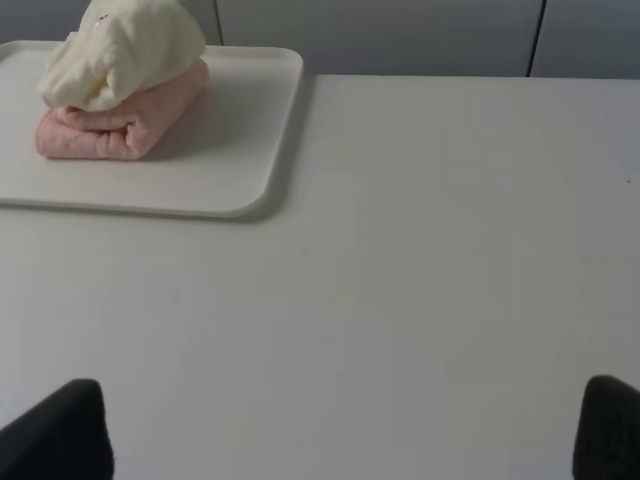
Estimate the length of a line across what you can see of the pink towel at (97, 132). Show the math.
True span ~ 15.3 cm
Edge pixels: (40, 152), (194, 100)
Span in pixels = sqrt((194 - 40)**2 + (152 - 100)**2) = 163 px
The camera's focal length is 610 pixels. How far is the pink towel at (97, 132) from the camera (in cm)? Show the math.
Depth = focal length * true span / span in pixels = 610 * 15.3 / 163 = 57.3 cm
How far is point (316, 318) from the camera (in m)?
0.434
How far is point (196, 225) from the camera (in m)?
0.510
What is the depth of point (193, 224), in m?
0.511
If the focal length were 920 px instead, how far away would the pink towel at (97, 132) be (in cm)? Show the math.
Depth = focal length * true span / span in pixels = 920 * 15.3 / 163 = 86.4 cm
